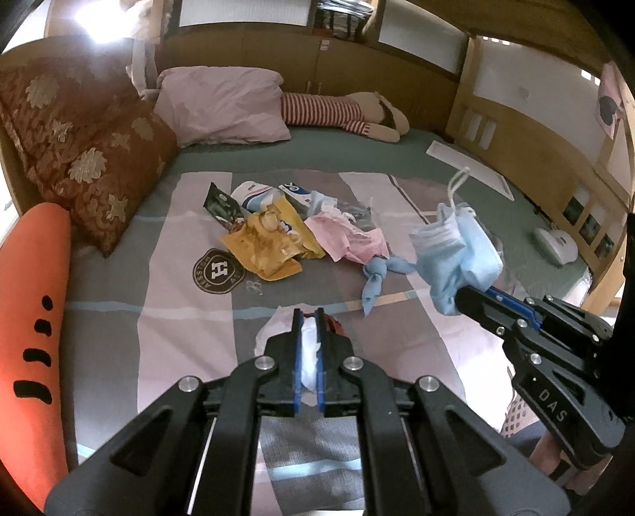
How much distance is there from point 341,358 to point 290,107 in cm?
100.4

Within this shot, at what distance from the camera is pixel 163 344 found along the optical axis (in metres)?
0.238

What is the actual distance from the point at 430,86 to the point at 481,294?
172.8cm

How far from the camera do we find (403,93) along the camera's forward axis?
3.957 ft

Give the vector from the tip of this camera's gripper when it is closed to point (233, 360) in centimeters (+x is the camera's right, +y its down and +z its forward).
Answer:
(-8.2, 8.1, 11.4)

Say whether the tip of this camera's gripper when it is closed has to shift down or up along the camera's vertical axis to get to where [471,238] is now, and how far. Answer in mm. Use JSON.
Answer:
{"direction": "up", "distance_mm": 46}

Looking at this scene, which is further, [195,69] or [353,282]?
[195,69]

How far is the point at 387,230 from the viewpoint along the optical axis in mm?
463

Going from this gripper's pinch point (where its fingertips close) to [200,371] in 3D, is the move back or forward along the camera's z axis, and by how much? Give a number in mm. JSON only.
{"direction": "forward", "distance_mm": 96}

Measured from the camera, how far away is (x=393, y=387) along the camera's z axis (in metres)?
0.067

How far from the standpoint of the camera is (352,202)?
1.696ft

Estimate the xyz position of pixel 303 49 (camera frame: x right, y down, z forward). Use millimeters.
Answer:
(-21, -1082, 941)

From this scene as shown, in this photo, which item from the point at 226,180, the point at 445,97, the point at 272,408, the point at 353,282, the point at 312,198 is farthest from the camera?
the point at 445,97

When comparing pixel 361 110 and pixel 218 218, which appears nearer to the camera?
pixel 218 218

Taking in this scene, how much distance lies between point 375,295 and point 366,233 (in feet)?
0.336

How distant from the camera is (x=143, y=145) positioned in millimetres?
389

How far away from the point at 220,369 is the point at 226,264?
0.513 ft

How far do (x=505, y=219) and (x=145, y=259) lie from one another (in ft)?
3.300

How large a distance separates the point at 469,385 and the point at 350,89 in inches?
57.02

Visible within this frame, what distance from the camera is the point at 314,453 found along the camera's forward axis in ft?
0.596

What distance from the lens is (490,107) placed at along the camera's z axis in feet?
3.329

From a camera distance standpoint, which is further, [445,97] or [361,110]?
[445,97]

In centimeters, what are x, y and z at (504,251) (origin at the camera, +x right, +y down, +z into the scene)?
(51.9, -1.2, 49.1)

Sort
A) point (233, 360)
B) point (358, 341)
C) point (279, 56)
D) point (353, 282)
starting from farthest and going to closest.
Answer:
point (279, 56) > point (353, 282) > point (358, 341) > point (233, 360)

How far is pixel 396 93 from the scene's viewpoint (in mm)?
1199

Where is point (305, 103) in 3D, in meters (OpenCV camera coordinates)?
(-0.010, -0.635, 0.877)

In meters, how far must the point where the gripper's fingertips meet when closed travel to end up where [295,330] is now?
0.031
